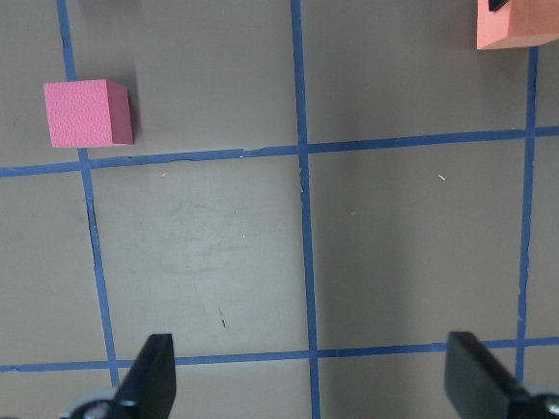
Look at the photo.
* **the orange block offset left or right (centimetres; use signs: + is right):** 19.5
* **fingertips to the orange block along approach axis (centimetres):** 27.4
